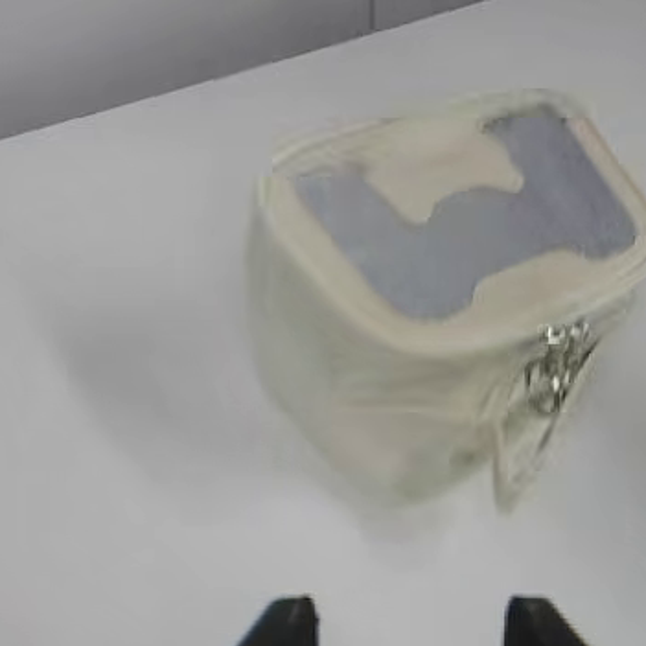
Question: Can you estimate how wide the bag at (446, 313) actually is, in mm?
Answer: About 199 millimetres.

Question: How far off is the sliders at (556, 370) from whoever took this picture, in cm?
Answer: Estimated at 46.6 centimetres.

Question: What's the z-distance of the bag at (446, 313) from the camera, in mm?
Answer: 421 millimetres from the camera.

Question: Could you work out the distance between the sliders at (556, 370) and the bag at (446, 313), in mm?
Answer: Best guess: 78 millimetres.

